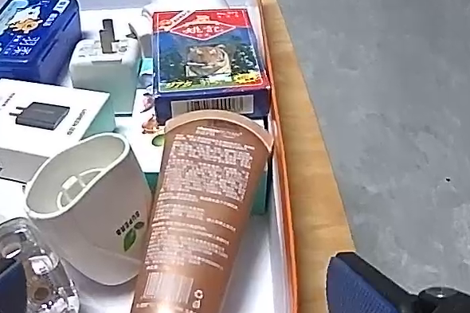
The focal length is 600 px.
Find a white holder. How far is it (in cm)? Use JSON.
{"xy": [97, 210], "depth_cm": 23.6}
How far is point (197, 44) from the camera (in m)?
0.33
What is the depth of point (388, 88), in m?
1.01
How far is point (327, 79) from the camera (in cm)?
104.4
